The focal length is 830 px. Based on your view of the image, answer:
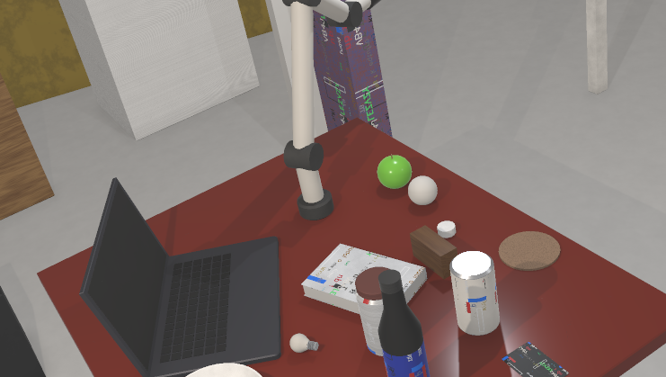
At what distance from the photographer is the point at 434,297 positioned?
1.397 meters

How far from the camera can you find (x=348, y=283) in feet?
4.679

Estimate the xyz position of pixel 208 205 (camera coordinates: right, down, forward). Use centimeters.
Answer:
(-26.3, 3.6, 176.6)

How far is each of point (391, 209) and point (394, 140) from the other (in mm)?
259

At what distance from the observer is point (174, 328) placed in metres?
1.436

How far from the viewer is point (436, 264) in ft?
4.690

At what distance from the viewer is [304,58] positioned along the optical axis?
153.4 centimetres

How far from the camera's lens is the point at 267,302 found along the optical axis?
4.748 feet

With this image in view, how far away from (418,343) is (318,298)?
33.6cm

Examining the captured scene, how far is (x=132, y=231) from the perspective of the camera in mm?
1494

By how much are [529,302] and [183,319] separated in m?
0.586

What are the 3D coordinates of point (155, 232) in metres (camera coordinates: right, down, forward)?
(-0.367, 0.091, 1.718)

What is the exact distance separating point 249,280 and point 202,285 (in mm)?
88

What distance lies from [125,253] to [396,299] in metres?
0.551

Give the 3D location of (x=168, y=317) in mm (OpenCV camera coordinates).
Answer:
(-289, 225, 1463)

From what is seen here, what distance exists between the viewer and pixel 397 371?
3.800ft

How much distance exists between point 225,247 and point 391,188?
35.2 centimetres

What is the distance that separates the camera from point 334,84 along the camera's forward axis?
2709 mm
